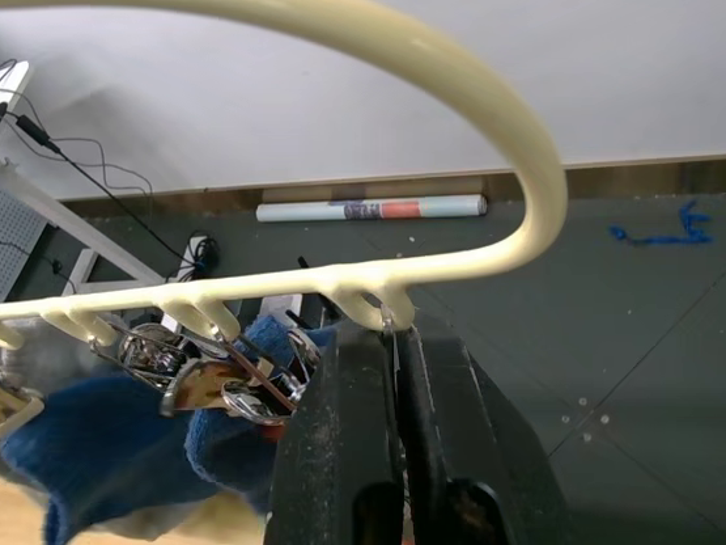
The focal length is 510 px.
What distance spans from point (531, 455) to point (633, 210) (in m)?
1.135

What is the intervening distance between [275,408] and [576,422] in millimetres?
928

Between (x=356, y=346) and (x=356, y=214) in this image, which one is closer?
(x=356, y=346)

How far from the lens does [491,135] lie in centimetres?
7.0

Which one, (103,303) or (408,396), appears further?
(103,303)

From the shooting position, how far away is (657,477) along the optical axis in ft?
2.759

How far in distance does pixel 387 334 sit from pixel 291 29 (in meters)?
0.047

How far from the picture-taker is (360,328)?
84 mm

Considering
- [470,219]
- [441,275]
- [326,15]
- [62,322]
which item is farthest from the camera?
[470,219]

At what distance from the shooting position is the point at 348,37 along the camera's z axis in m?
0.061

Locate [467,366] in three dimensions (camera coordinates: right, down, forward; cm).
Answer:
(1.5, 1.3, 7.5)

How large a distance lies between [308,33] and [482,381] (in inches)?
2.02

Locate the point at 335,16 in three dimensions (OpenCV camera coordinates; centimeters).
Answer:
(-0.3, -3.0, 6.0)

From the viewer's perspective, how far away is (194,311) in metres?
0.096

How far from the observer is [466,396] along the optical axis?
2.72 inches

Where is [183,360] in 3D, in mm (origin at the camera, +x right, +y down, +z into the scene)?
(-37, 18, 102)

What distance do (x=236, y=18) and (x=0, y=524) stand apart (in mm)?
508

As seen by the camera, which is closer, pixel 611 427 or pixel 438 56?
pixel 438 56

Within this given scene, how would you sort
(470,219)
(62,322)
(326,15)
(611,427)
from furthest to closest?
(470,219) > (611,427) > (62,322) > (326,15)

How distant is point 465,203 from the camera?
115.4 cm

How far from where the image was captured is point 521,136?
6.9cm

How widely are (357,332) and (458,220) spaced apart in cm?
113.2

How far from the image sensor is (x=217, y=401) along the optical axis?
0.103m
